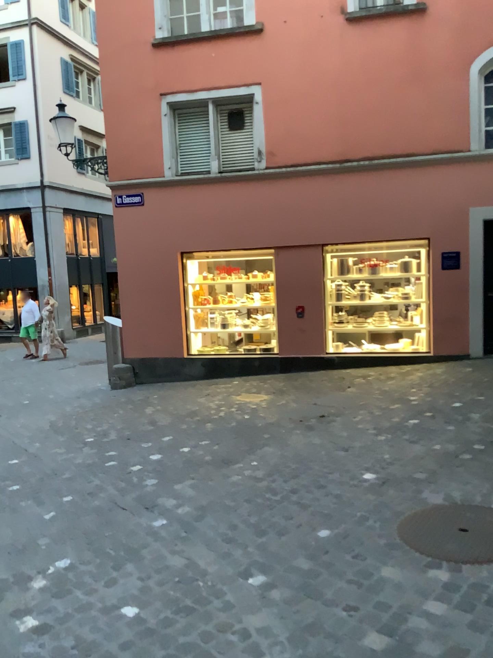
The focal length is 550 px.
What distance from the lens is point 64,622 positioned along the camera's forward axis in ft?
8.16

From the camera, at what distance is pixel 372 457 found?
4.39 metres

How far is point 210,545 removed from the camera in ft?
10.4

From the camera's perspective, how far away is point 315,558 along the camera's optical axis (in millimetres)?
2898

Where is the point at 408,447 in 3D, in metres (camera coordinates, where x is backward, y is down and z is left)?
(-4.53, 1.04, -1.35)

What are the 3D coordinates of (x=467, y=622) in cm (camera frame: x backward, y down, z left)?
(-225, 123, -91)

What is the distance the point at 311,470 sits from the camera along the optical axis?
425cm

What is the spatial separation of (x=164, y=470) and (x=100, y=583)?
1864 mm

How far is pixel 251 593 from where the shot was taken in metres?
2.61

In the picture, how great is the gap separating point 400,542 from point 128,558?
59.7 inches

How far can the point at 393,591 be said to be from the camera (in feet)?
8.28

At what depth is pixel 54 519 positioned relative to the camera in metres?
3.79

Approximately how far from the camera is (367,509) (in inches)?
136

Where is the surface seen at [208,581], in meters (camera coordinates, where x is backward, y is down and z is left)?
(-2.76, 1.31, 0.19)
